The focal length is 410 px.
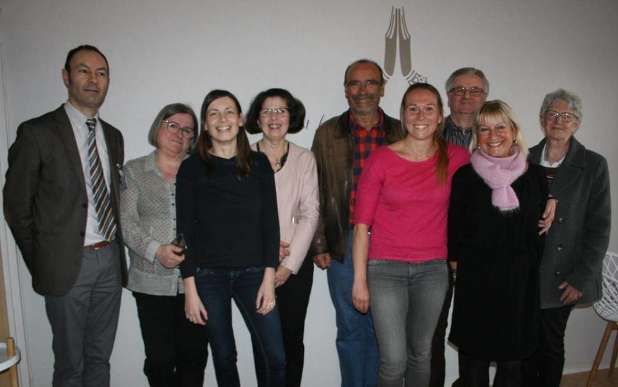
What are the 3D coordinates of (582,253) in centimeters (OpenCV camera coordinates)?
(143, 31, 216)

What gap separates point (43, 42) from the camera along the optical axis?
90.4 inches

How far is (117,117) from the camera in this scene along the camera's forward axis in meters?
2.44

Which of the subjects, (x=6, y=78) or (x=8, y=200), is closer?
(x=8, y=200)

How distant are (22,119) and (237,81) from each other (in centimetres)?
122

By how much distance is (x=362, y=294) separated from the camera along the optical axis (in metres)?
1.91

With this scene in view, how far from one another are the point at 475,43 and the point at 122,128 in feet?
7.99

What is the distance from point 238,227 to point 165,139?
66 centimetres

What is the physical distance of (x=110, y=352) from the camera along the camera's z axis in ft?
6.97

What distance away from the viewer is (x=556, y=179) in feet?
7.10

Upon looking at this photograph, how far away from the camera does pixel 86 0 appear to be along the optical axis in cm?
232

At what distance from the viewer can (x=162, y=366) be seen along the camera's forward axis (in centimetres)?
202

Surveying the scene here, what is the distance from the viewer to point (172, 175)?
211 centimetres

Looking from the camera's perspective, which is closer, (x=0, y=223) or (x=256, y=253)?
(x=256, y=253)

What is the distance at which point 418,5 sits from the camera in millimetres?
2834

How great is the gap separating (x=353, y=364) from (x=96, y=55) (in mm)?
2104

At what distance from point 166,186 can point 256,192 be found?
50 cm

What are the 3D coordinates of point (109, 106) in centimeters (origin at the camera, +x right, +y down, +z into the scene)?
(-116, -50, 242)

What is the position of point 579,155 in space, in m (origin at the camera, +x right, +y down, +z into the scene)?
(1.41, -0.20, 2.16)

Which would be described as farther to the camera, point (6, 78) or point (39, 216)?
point (6, 78)

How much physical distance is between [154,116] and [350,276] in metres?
1.49
